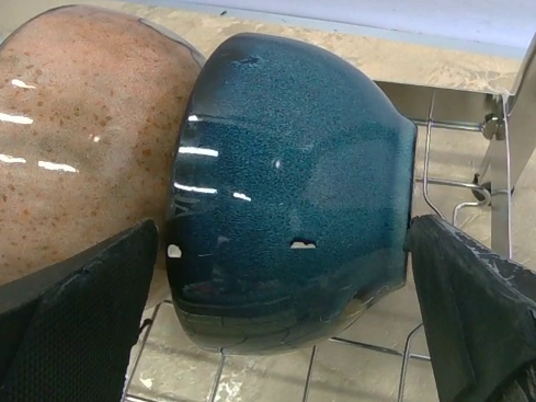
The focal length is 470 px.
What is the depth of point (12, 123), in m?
0.140
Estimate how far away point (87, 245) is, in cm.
14.4
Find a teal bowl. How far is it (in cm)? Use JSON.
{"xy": [291, 191], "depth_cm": 13.0}
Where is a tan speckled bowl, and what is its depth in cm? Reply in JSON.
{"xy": [61, 145], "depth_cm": 14.2}
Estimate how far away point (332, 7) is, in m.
0.388
